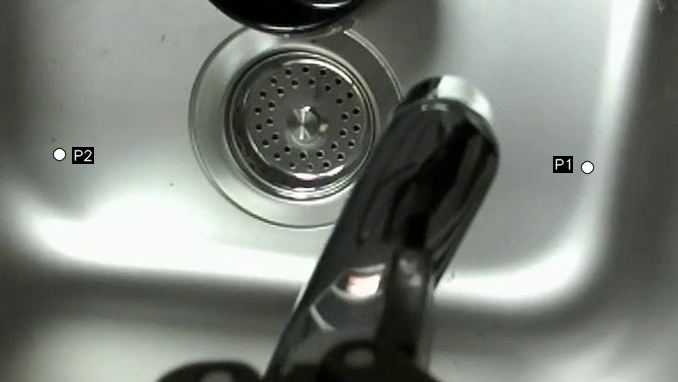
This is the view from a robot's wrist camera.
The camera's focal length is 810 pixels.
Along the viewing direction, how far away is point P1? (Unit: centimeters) 44.9 centimeters
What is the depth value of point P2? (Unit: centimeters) 50.2 centimeters
